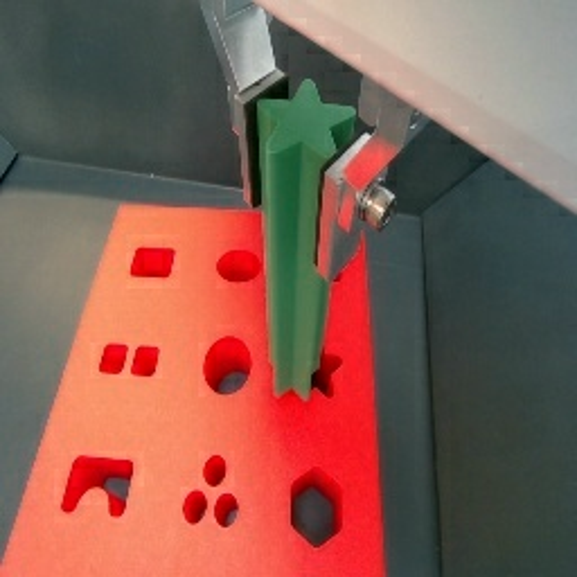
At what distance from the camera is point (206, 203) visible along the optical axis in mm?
397

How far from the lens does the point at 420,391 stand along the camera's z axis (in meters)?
0.305

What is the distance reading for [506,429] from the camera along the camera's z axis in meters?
0.244

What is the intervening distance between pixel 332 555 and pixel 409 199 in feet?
0.911

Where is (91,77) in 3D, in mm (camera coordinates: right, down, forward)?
(-200, -166, 366)

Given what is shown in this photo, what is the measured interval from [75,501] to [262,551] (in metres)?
0.129

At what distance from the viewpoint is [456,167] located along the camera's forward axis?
35.1cm

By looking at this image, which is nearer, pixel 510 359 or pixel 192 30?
pixel 510 359

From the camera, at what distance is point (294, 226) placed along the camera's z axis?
144 millimetres

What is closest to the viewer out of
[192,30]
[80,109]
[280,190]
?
[280,190]

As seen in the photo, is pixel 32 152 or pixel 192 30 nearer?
pixel 192 30

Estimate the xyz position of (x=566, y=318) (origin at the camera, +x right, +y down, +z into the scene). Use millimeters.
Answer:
(196, 16, 239)

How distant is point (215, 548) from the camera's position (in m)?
0.211

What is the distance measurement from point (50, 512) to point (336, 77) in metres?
0.334

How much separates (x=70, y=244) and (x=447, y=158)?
39.6cm

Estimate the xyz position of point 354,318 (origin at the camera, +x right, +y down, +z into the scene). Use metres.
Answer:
(0.058, 0.018, 0.279)

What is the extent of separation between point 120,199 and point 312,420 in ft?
0.976

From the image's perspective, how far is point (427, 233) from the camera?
0.369m

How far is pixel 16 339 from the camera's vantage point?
32.7cm

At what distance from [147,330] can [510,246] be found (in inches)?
11.77

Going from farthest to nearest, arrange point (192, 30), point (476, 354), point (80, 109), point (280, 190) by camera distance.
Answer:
point (80, 109)
point (192, 30)
point (476, 354)
point (280, 190)

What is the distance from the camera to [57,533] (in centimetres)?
21.5
